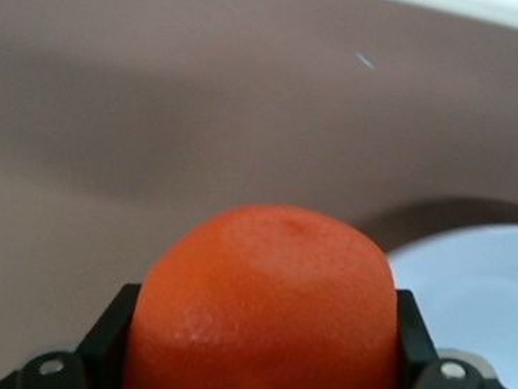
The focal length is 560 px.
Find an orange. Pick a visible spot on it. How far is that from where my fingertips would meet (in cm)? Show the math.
Where the fingertips would meet: at (267, 331), depth: about 16.4 cm
Orange: at (264, 333), depth: about 12.2 cm
Ahead = object depth - fingertip depth = 12.2 - 16.4 = -4.2 cm
Right of the fingertips: about 0.2 cm
Down from the fingertips: about -1.5 cm
Total distance = sqrt(ahead^2 + right^2 + down^2) = sqrt((-4.2)^2 + 0.2^2 + (-1.5)^2) = 4.5 cm
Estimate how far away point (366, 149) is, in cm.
29.9
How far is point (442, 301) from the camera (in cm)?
31.5
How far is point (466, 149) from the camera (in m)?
0.302
